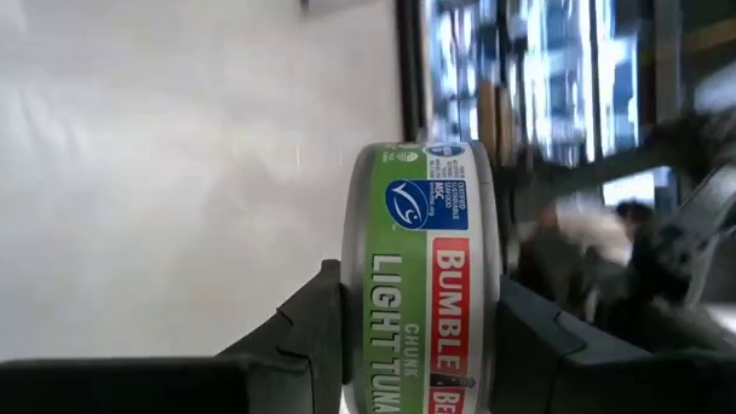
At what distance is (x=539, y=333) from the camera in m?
0.064

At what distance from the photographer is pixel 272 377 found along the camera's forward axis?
4.6cm

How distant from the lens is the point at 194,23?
204 mm

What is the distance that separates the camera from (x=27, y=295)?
5.17 inches

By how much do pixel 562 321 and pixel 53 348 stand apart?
0.545 ft

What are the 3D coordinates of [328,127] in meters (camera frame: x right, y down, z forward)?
(-0.034, -0.068, 0.339)

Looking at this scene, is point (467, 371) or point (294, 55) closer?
point (467, 371)

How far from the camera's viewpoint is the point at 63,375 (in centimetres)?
3.5

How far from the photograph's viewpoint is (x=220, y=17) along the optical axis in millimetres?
222

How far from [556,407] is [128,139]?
0.595 ft

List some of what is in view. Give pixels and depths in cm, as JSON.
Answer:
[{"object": "tuna can", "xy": [418, 331], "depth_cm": 8.1}, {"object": "green label", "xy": [400, 294], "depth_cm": 8.2}]

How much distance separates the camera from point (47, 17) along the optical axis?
14.1 cm

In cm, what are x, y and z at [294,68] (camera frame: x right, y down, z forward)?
(-5.4, -10.3, 29.1)

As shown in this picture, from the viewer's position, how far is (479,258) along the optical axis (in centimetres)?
8.2

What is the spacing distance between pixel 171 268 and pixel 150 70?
0.303ft

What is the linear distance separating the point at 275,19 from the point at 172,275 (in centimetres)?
18.5

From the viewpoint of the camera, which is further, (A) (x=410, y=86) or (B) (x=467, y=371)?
(A) (x=410, y=86)

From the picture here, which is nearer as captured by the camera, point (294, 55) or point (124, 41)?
point (124, 41)
